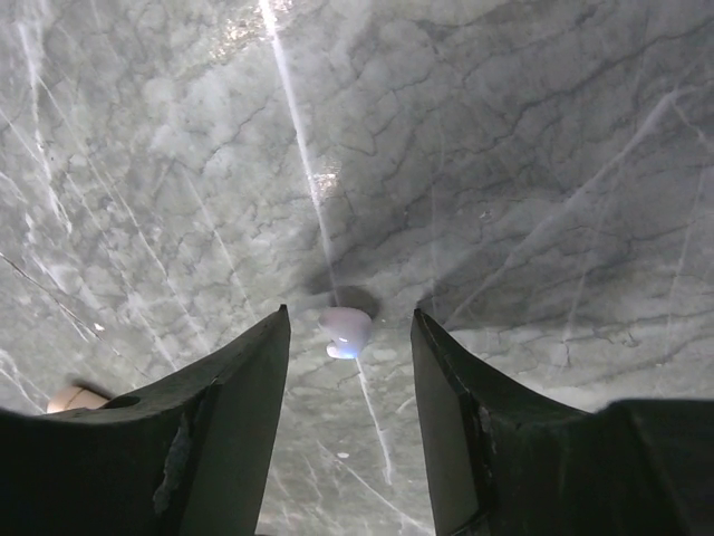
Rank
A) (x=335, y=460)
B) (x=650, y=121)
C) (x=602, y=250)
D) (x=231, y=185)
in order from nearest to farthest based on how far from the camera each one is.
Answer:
(x=650, y=121)
(x=602, y=250)
(x=231, y=185)
(x=335, y=460)

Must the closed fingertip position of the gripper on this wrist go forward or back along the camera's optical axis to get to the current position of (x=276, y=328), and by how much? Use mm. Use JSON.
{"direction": "back", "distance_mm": 25}

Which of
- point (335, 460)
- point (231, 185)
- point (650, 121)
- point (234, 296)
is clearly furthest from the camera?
point (335, 460)

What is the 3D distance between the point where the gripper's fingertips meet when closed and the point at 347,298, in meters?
0.008

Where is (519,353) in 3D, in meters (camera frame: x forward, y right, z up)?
(0.146, 0.051, -0.029)

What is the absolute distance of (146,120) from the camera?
12.7 cm

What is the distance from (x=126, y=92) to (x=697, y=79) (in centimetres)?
13.8

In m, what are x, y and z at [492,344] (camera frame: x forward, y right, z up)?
(0.147, 0.043, -0.026)

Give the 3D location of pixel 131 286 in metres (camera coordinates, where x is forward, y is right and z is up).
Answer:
(0.187, -0.101, -0.009)

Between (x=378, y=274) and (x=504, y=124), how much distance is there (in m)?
0.06

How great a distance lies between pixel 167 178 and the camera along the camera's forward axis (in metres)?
0.14

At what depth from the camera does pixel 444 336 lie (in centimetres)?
11.5

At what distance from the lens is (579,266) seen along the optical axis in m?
0.12

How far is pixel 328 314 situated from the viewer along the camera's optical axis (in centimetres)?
15.7

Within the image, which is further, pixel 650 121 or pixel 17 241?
pixel 17 241

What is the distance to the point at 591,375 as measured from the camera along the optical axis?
0.14m

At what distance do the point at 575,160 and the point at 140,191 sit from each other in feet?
0.44

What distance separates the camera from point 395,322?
154 millimetres

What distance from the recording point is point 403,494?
0.25 meters

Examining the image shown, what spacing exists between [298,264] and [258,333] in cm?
3.7

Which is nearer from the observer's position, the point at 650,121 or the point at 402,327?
the point at 650,121

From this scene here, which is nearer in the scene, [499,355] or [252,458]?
[252,458]

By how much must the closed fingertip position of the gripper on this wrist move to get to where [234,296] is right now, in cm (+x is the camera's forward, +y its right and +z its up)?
(2.2, -4.5, 0.6)

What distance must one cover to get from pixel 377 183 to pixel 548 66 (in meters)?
0.05

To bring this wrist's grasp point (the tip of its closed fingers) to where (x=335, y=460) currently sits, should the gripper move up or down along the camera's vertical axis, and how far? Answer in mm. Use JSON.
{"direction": "down", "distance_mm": 90}

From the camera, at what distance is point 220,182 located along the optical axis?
0.443 feet

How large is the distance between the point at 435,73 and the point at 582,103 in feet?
0.10
